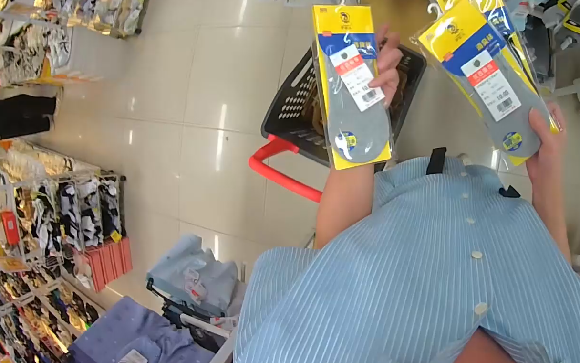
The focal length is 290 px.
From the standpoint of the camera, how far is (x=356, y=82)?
0.385 meters

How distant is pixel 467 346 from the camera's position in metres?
0.156

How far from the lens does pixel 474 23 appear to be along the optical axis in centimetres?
28.2

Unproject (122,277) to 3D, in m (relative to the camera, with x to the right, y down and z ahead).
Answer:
(-1.337, 0.741, 1.930)

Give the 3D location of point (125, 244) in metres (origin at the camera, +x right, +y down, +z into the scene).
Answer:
(-1.320, 0.498, 2.019)

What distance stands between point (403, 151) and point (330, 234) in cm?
105.5

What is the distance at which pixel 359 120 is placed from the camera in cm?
39.5

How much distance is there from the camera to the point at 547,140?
0.278m

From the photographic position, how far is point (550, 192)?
0.949ft

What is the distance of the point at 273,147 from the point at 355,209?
1.454 feet

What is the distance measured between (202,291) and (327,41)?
0.827 meters

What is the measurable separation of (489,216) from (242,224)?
1611mm

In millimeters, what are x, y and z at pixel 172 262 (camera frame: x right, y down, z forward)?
(-372, 248, 836)

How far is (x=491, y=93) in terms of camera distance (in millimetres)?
304

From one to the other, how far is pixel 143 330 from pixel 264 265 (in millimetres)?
507

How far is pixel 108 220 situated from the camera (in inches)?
73.54

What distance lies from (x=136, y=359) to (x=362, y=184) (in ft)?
2.099

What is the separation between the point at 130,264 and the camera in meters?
2.006
